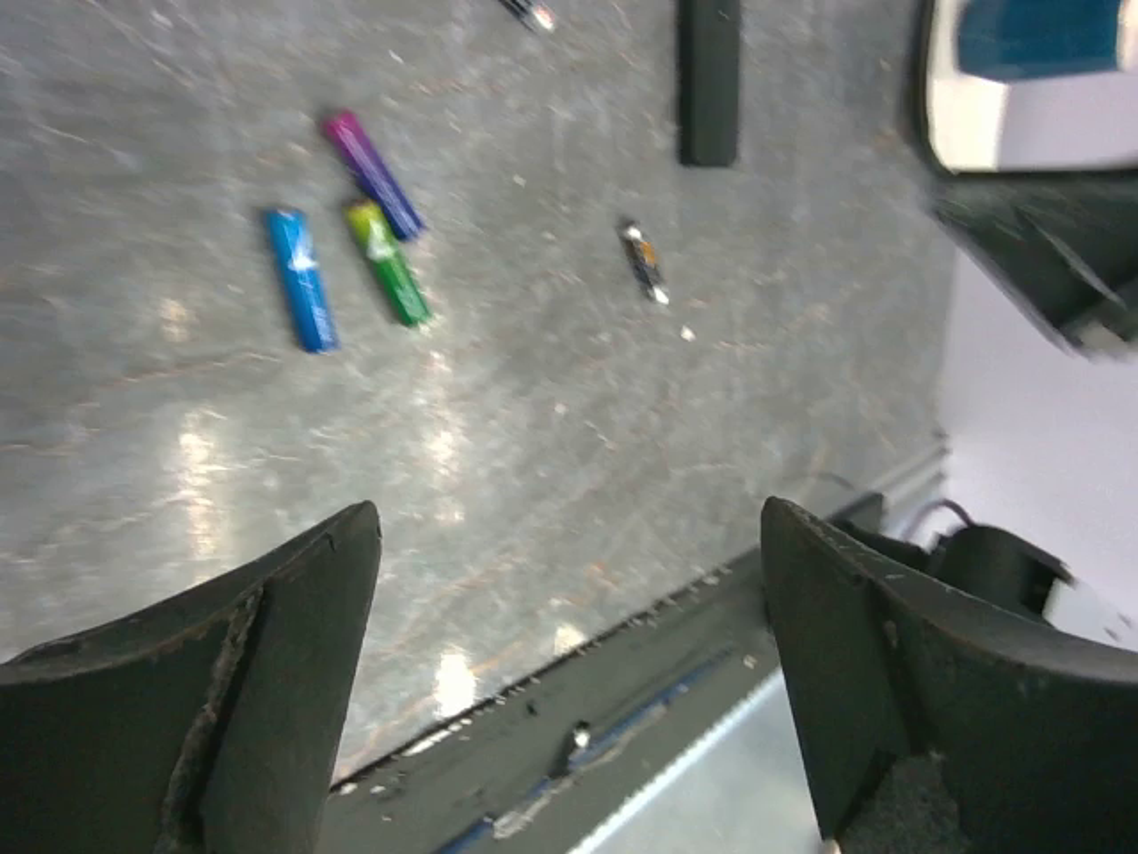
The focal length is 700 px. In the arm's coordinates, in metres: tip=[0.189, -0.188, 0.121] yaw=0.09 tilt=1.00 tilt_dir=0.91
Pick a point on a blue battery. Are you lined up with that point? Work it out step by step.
Blue battery: at (290, 235)
Where the gripper would land if lowered straight down: (314, 440)
Offset right in the image ~ -0.007 m
Offset up in the image ~ 0.064 m
Image right, in the arm's axes = (cos(yaw), sin(yaw)) = (cos(0.09), sin(0.09)) = (0.996, 0.090)
Image up, in the arm's axes = (-sin(yaw), cos(yaw)) = (-0.090, 0.996)
Move = offset right * image right + offset up * image up = -0.007 * (0.996, 0.090) + 0.064 * (-0.090, 0.996) = (-0.013, 0.063) m
New position = tip + move = (0.189, -0.188) + (-0.013, 0.063) = (0.176, -0.125) m
Distance to move = sqrt((-0.013)**2 + 0.063**2) = 0.064 m
Lined up (within 0.02 m)? 0.064 >= 0.02, so no
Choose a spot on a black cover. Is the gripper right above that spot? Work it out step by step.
Black cover: at (697, 80)
Where the gripper would land if lowered straight down: (314, 440)
Offset right in the image ~ 0.194 m
Offset up in the image ~ 0.142 m
Image right, in the arm's axes = (cos(yaw), sin(yaw)) = (cos(0.09), sin(0.09)) = (0.996, 0.090)
Image up, in the arm's axes = (-sin(yaw), cos(yaw)) = (-0.090, 0.996)
Move = offset right * image right + offset up * image up = 0.194 * (0.996, 0.090) + 0.142 * (-0.090, 0.996) = (0.180, 0.159) m
New position = tip + move = (0.189, -0.188) + (0.180, 0.159) = (0.369, -0.029) m
Distance to move = sqrt(0.180**2 + 0.159**2) = 0.240 m
Lined up (within 0.02 m)? 0.240 >= 0.02, so no
